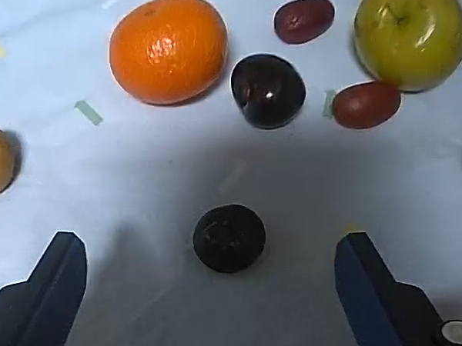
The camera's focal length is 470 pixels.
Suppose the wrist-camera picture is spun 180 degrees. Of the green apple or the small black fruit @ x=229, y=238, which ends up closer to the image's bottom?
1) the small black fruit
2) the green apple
2)
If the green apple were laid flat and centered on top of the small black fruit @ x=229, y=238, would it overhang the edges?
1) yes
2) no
1)
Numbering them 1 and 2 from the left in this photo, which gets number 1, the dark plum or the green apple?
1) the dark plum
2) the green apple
1)
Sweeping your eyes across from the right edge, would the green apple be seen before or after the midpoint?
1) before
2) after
1)
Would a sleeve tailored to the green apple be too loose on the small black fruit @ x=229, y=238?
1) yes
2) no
1)
